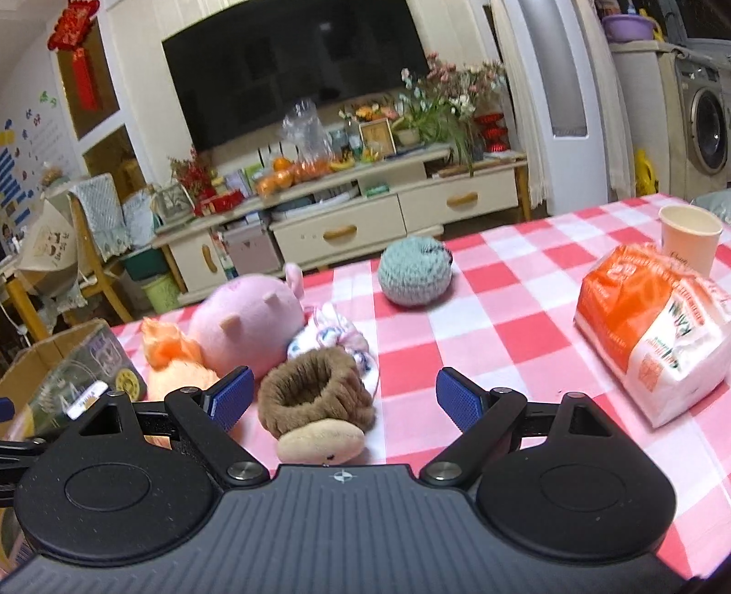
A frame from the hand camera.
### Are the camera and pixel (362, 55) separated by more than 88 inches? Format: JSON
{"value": false}

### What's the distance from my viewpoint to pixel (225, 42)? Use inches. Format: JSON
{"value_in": 44.6}

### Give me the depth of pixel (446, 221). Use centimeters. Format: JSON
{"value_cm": 128.7}

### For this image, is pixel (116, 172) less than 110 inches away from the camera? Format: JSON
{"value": true}

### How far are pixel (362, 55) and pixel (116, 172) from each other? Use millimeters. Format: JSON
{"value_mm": 1388}

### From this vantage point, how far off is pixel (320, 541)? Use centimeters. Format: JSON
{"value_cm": 4.3}

